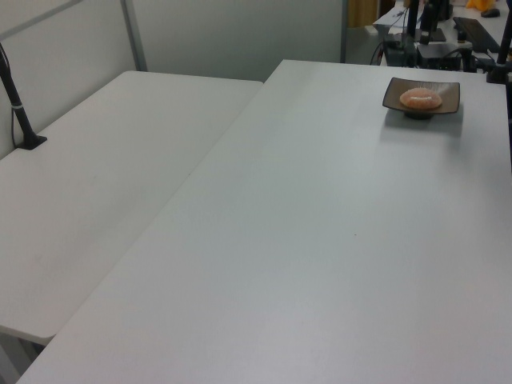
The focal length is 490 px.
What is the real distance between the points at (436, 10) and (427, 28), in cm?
5.5
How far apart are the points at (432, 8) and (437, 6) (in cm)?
4.1
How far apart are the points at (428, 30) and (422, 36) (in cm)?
3.4
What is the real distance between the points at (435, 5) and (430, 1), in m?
0.015
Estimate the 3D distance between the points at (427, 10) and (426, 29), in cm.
4.5
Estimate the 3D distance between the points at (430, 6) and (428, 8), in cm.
0.5
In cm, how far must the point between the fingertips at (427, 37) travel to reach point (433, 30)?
4.4
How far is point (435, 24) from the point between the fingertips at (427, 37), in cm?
4.8
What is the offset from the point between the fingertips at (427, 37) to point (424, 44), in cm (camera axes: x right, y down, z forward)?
-2.0, 2.9, -3.4
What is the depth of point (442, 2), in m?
1.209
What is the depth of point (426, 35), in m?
1.212
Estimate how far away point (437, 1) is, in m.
1.173
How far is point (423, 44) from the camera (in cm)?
123.5
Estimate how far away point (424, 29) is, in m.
1.187
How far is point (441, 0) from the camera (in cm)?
120.9
